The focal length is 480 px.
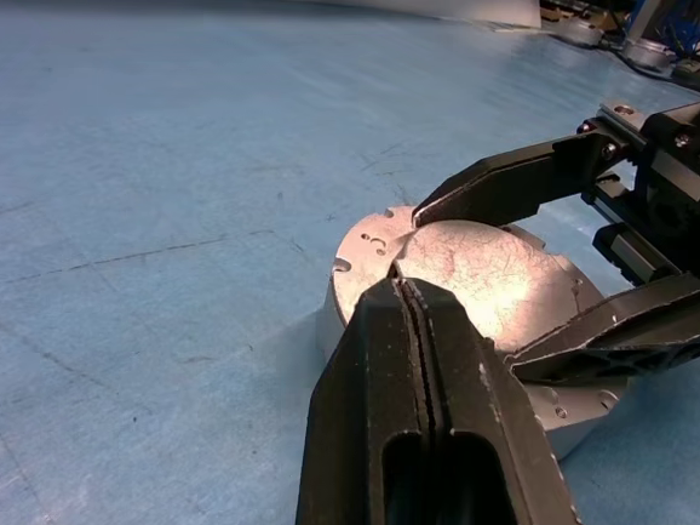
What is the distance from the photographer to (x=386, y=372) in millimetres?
67

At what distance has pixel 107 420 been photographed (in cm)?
13.2

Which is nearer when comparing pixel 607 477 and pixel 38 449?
pixel 38 449

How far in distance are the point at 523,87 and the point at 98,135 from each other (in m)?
0.455

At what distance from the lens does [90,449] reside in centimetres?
12.5

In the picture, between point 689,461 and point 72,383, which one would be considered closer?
point 72,383

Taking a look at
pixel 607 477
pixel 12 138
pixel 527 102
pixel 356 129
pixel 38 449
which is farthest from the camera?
pixel 527 102

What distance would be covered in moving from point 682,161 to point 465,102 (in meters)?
0.325

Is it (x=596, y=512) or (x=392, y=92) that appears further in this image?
(x=392, y=92)

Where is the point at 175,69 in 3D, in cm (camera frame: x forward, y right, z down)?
(35.0, -12.9, -14.2)

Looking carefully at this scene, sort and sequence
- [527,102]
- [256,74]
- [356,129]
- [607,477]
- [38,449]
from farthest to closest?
[527,102] > [256,74] > [356,129] > [607,477] > [38,449]

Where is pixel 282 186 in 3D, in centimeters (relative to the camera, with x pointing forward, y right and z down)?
(24.9, -3.5, -4.0)

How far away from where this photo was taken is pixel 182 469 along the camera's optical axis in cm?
12.6

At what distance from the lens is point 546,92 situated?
53.7cm

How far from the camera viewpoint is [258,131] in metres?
0.295

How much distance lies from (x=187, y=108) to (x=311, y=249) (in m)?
0.154

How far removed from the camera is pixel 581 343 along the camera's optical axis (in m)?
0.116

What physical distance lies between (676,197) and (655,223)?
0.014 m

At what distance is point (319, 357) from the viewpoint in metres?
0.164

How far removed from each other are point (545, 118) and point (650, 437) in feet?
1.176

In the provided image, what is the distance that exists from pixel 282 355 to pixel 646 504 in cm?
12.5

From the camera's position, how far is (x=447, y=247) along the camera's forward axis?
149 mm

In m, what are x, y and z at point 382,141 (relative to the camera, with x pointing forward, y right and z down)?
(0.325, 0.022, -0.083)
